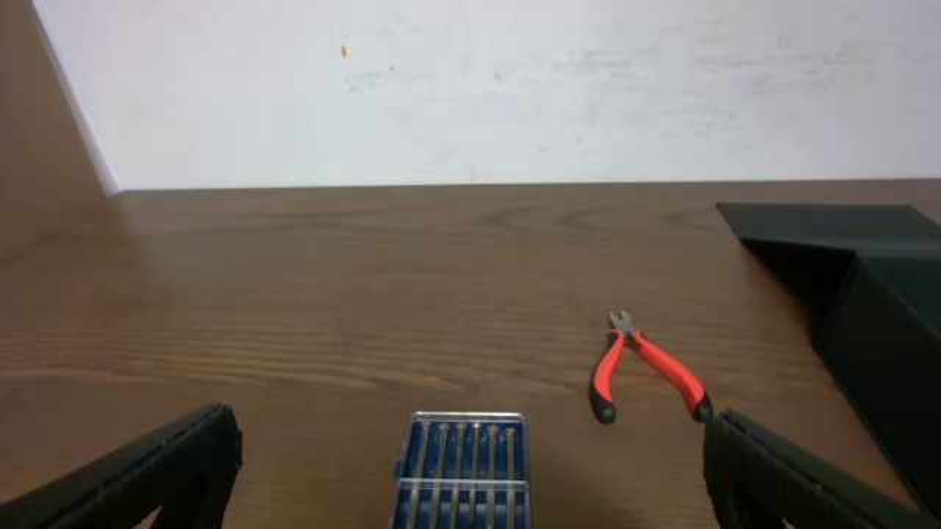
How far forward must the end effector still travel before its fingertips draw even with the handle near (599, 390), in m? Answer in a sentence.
Ignoring sideways offset, the handle near (599, 390) is ahead of the fingertips along the approach axis by 0.166 metres.
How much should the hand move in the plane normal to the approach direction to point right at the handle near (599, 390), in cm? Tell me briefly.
You'd move 7.9 centimetres right and 13.2 centimetres down.
